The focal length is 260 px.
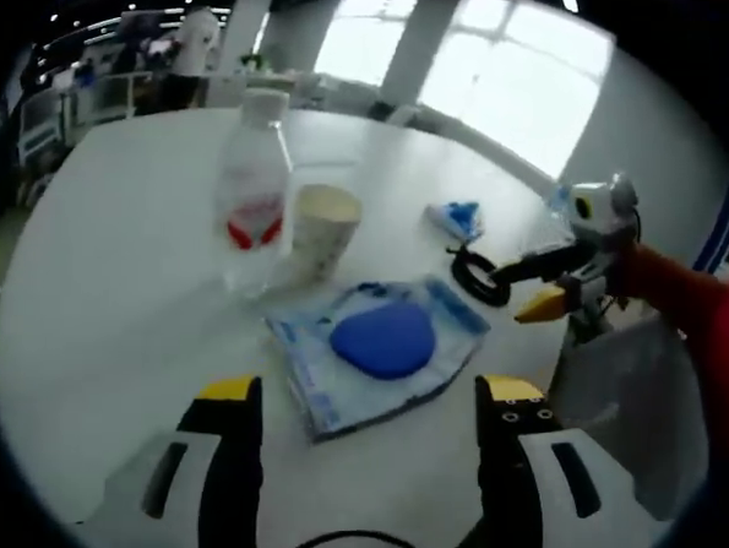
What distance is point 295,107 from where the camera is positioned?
2.236 m

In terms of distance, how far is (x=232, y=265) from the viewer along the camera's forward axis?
19.2 cm

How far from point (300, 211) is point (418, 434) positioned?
21.3cm

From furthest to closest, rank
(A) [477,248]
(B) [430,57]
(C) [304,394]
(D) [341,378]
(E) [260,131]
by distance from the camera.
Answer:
(B) [430,57], (A) [477,248], (D) [341,378], (C) [304,394], (E) [260,131]

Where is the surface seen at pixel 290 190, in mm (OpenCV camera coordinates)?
(-118, -133, 391)

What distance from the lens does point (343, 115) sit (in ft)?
3.558

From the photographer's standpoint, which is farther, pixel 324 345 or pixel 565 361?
pixel 565 361

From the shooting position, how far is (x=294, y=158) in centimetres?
49.6

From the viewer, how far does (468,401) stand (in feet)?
0.706

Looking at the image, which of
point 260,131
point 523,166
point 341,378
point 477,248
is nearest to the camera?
point 260,131

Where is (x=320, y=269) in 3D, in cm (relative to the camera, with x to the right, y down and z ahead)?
(-4.5, -0.5, 26.2)

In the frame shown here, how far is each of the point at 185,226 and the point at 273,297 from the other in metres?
0.156

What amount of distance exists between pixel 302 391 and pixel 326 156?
1.736 ft

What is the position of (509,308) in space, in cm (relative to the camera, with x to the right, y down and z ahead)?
(22.0, 5.3, 35.1)

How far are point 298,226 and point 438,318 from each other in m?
0.174

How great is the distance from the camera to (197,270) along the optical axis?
22.4 centimetres

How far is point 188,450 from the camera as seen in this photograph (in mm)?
48

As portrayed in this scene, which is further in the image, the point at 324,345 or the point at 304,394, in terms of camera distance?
the point at 324,345

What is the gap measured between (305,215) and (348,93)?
2.674 metres

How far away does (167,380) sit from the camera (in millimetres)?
142

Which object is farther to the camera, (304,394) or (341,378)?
(341,378)

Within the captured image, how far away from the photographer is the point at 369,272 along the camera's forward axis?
30.6 centimetres

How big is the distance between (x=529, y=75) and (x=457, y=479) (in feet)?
9.280
